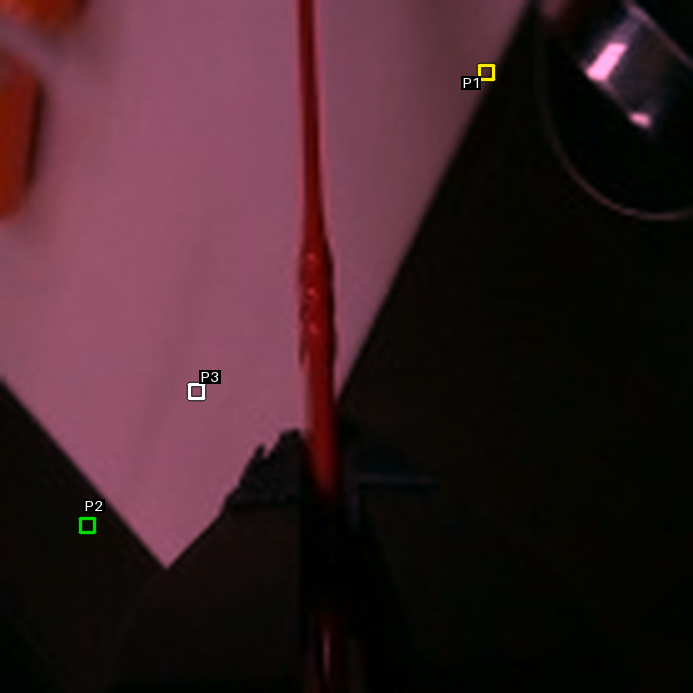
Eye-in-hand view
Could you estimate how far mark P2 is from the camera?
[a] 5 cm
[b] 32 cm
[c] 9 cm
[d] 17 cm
b
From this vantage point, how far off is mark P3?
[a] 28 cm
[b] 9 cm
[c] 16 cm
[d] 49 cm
a
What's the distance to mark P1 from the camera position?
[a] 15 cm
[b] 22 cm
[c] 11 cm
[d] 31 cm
b
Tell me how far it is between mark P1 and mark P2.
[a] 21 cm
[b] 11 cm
a
